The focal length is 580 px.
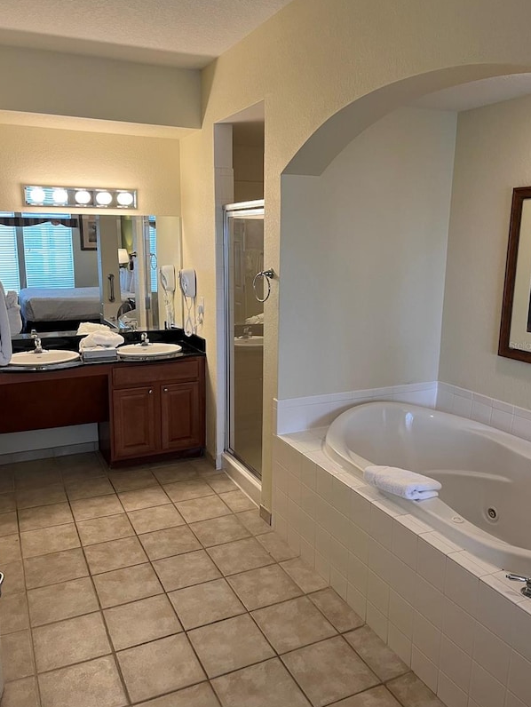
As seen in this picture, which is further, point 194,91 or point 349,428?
point 194,91

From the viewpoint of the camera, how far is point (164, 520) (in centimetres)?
332

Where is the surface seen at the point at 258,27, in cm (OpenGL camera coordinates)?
(-3, 166, -292)

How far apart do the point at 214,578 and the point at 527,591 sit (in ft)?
4.90

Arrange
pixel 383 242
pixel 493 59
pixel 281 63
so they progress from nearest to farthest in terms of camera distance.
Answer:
1. pixel 493 59
2. pixel 281 63
3. pixel 383 242

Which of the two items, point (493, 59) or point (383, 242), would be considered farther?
point (383, 242)

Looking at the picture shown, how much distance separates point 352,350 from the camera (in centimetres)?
326

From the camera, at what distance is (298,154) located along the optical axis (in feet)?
8.85

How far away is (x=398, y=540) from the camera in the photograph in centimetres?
221

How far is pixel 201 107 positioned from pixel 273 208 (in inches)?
49.3

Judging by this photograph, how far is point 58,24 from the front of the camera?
2.87 m

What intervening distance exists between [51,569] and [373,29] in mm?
2775

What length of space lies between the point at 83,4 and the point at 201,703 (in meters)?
2.95

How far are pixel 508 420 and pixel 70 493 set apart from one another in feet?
8.65

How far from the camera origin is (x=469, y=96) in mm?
2940

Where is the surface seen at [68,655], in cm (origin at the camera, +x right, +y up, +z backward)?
(-77, -118, -228)

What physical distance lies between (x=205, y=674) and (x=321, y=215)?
7.02 ft

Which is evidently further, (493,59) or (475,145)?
(475,145)

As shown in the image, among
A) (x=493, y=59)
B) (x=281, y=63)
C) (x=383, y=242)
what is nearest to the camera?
(x=493, y=59)

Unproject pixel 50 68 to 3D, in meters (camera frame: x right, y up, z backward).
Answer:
(-1.23, 1.62, -3.30)

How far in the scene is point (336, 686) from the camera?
6.98 ft

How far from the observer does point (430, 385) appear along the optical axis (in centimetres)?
360

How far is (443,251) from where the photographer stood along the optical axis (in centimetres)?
349
